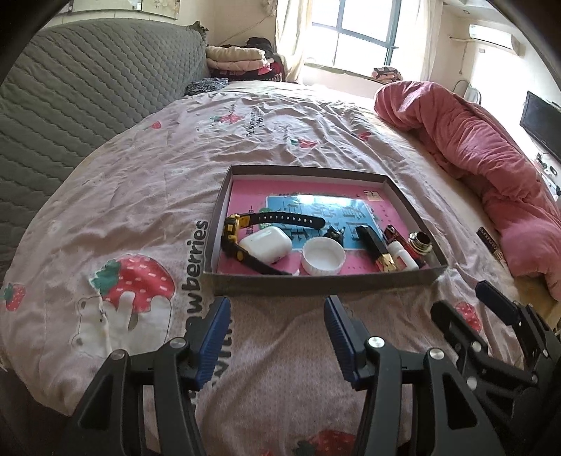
Input: Check if pixel 347,304 is closer to camera than pixel 261,61. Answer yes or no.
Output: yes
Input: Distance, pixel 258,242 to pixel 245,148? Tell me briefly.
Output: Just about 30.6 centimeters.
Input: camera distance: pixel 258,242 less than pixel 122,178? Answer yes or no.
Output: yes
Input: Quick one: pixel 218,367 nearer the lens than pixel 245,148? Answer yes or no.
Output: yes
Input: distance camera pixel 121,219
Tell me briefly.
Output: That's 26.6 centimeters.
